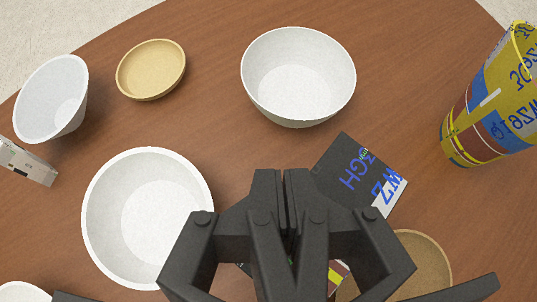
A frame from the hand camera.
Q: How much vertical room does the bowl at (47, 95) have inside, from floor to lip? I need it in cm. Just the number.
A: 3.9
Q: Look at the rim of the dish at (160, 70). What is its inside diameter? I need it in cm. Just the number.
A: 7.1
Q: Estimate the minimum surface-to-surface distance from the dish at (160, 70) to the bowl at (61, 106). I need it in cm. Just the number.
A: 3.0
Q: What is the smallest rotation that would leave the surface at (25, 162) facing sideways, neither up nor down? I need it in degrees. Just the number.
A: 0
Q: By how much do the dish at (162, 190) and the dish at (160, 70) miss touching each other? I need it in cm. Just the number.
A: 6.4
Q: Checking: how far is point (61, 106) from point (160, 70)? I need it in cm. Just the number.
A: 12.3
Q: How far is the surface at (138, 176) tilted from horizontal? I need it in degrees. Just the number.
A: 66
